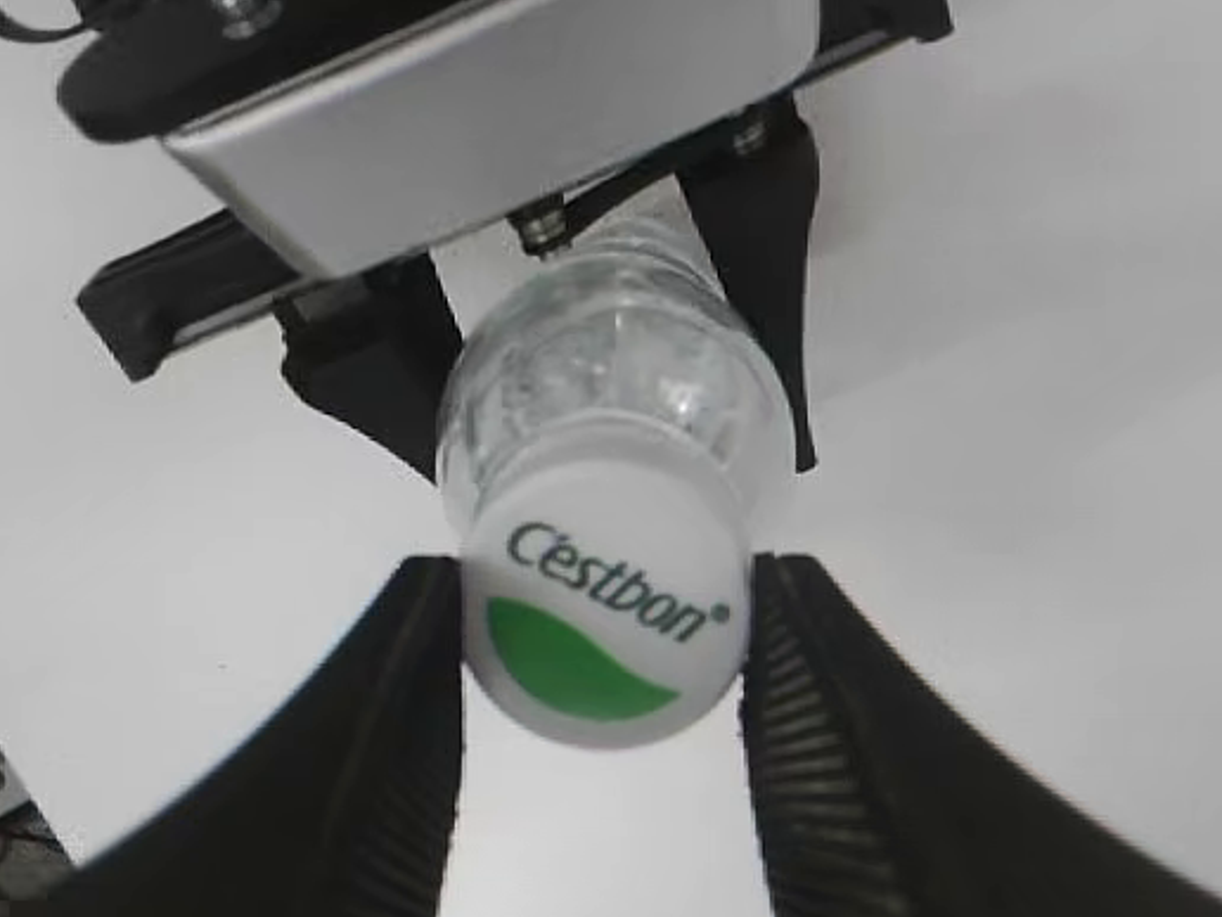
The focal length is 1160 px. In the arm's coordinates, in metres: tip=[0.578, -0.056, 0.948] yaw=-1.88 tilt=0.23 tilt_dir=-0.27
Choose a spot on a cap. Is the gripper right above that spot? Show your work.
Cap: at (597, 636)
Spot straight below the gripper: (610, 645)
Gap right in the picture ≈ -0.002 m
Gap up in the picture ≈ 0.002 m
Picture right, in the arm's axes = (cos(yaw), sin(yaw)) = (cos(-1.88), sin(-1.88)) = (-0.304, -0.953)
Picture up, in the arm's axes = (-sin(yaw), cos(yaw)) = (0.953, -0.304)
Move = gap right × picture right + gap up × picture up = -0.002 × (-0.304, -0.953) + 0.002 × (0.953, -0.304) = (0.003, 0.001) m
New position = tip + move = (0.578, -0.056) + (0.003, 0.001) = (0.581, -0.055) m
Length of the move = √(0.003² + 0.001²) = 0.003 m
Lined up (within 0.02 m)? 0.003 < 0.02, so yes
